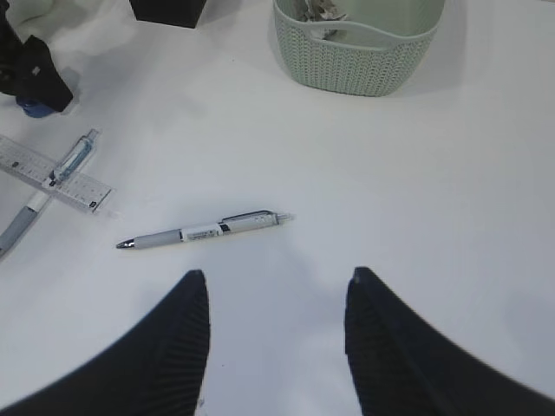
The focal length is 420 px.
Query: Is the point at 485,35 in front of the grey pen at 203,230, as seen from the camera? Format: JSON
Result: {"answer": false}
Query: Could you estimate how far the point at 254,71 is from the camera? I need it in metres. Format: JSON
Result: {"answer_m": 0.460}
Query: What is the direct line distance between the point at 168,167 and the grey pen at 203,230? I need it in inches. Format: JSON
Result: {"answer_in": 3.2}
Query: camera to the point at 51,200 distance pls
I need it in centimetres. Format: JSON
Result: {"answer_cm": 38.8}
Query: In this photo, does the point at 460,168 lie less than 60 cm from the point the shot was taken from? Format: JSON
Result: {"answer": true}
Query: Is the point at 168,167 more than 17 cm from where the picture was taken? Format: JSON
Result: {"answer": true}
